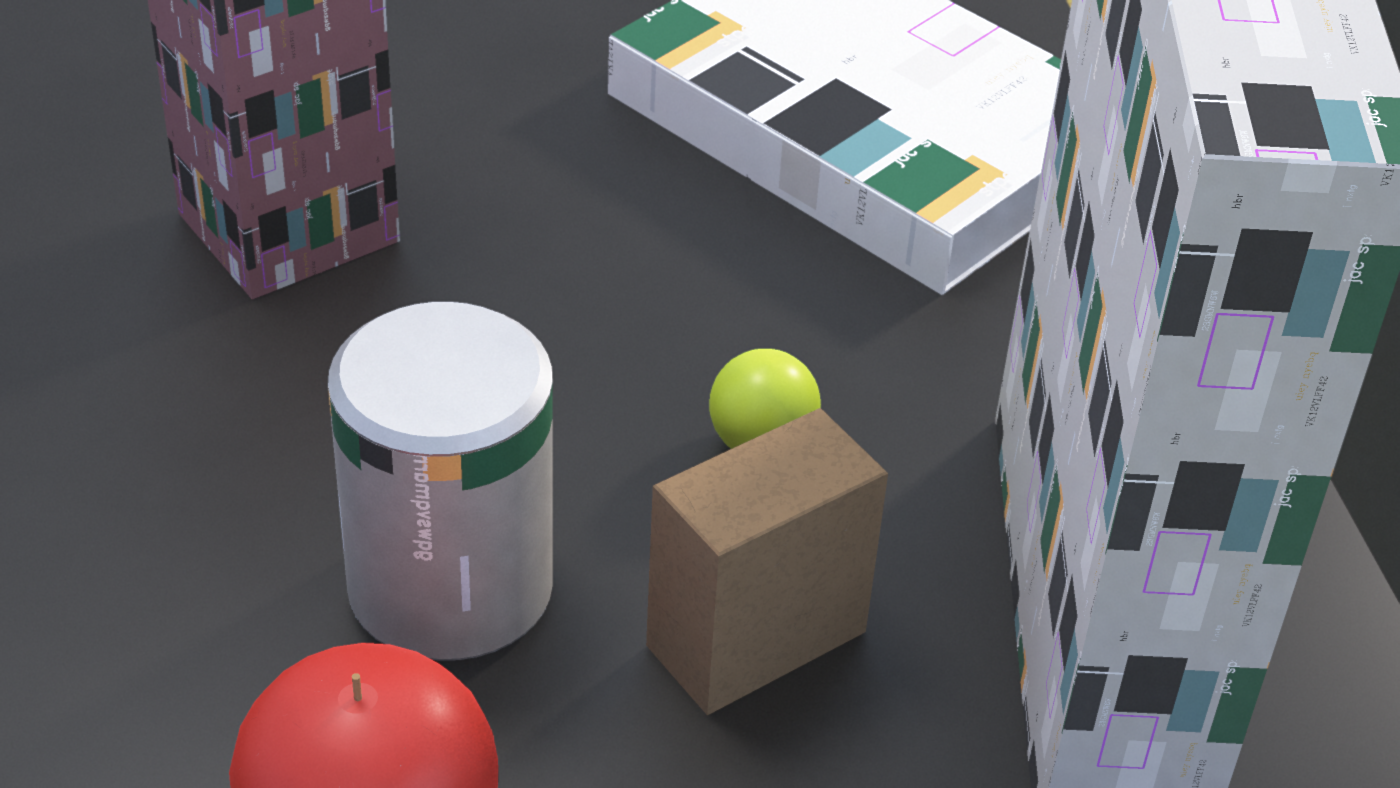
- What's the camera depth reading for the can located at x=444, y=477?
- 734 millimeters
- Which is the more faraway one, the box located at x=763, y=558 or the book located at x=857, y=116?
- the book
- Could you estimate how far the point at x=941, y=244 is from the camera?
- 944 millimeters
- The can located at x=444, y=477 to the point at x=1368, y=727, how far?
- 336 millimeters
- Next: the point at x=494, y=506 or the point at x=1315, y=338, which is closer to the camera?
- the point at x=1315, y=338
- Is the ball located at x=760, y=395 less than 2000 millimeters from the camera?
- yes
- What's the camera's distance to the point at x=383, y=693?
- 692 millimeters
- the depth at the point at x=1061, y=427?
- 747 millimeters
